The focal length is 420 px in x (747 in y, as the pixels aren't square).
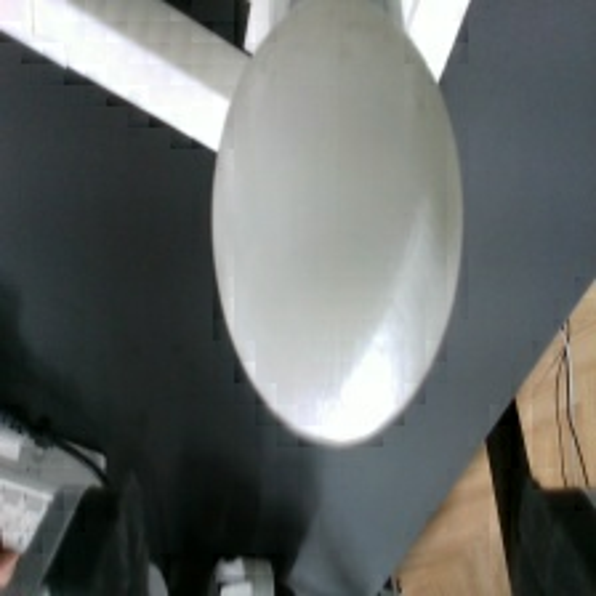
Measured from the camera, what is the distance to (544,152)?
0.833ft

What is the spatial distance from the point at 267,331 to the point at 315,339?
0.037 ft

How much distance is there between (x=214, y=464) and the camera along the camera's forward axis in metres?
0.41

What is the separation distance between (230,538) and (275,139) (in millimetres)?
426

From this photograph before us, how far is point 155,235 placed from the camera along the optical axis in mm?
295

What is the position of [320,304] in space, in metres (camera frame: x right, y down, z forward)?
(0.004, 0.001, 0.090)

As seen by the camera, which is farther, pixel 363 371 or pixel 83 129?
pixel 83 129

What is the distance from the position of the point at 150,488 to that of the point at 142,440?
5.0cm

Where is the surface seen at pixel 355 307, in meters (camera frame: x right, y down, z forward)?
(0.011, 0.002, 0.090)

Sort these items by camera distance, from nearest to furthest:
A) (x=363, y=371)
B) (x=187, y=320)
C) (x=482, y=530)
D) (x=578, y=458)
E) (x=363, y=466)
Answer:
(x=363, y=371) < (x=187, y=320) < (x=363, y=466) < (x=578, y=458) < (x=482, y=530)

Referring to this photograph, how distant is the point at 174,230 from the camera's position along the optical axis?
11.53 inches

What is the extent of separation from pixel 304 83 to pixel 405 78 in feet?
0.08

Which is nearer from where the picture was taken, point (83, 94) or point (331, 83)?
point (331, 83)

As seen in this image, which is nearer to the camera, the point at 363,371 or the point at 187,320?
the point at 363,371

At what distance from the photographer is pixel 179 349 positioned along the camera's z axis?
1.130 feet

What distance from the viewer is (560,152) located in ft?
0.83

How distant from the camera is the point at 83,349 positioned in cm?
35.0

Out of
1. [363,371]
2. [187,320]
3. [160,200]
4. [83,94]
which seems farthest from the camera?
[187,320]

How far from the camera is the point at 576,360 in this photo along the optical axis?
1284mm

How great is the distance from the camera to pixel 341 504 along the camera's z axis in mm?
432

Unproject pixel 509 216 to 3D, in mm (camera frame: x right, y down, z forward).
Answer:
(135, -28, 275)

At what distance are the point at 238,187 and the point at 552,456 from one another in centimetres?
166.1

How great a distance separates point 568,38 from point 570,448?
1.50m
